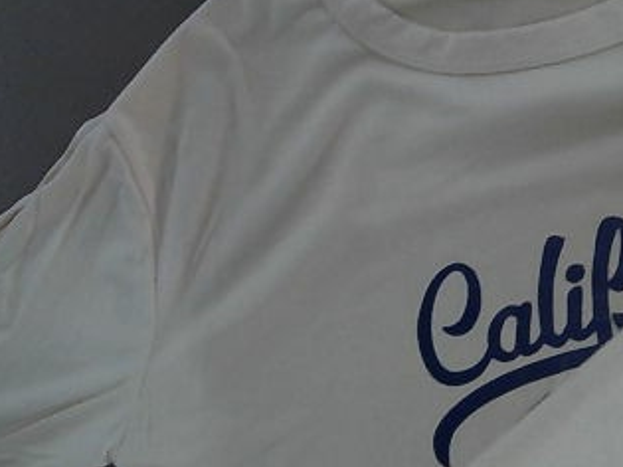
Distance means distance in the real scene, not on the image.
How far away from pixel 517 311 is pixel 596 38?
0.111 metres

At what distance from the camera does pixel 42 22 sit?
0.448 m

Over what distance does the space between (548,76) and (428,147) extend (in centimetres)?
5.4

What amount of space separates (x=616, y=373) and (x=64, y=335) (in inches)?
10.46

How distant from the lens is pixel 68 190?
43.3 centimetres

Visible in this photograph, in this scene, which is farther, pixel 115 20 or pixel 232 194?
pixel 115 20

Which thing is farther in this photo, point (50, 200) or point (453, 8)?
point (50, 200)

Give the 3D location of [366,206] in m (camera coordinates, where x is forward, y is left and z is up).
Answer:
(0.389, -0.023, 0.011)

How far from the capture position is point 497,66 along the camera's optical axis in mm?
380

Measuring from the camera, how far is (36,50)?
448 mm

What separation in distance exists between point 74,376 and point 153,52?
0.518 ft

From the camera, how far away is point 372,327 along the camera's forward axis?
38.3cm

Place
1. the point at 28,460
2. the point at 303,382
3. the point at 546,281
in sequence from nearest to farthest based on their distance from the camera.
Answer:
the point at 546,281
the point at 303,382
the point at 28,460

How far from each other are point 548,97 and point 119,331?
211 mm

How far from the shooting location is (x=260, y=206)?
403 millimetres

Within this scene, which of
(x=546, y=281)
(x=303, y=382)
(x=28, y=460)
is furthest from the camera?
(x=28, y=460)

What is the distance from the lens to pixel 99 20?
43.9 cm

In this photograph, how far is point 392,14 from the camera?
39.5 cm

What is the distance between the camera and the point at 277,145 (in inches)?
15.90

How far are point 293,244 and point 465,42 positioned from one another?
110mm

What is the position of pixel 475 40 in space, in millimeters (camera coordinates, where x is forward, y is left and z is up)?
(384, -67, 79)

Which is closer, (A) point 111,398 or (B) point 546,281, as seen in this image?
(B) point 546,281

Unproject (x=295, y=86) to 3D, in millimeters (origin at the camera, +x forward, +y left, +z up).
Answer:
(405, 7, 65)
